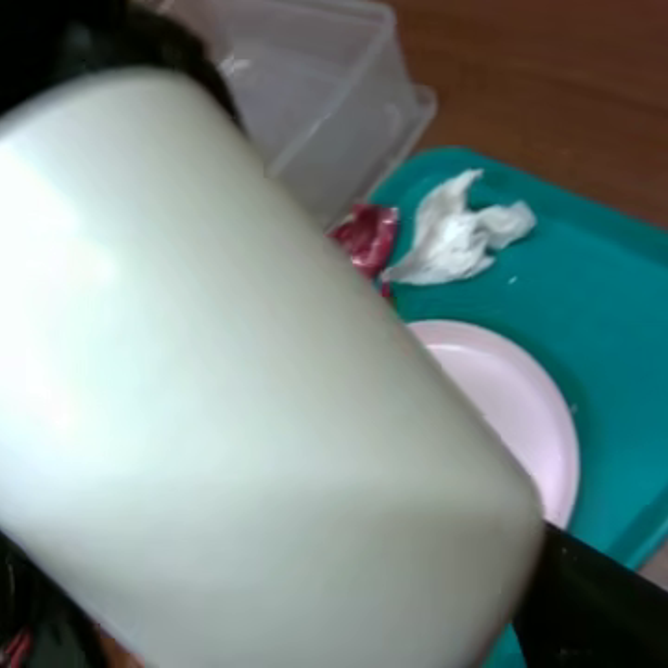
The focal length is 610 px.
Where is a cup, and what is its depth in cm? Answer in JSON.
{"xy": [192, 353], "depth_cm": 6.8}
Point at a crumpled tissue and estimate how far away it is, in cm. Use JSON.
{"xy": [459, 223], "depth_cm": 42.3}
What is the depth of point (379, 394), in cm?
7.4
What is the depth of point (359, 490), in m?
0.069
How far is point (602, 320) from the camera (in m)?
0.376
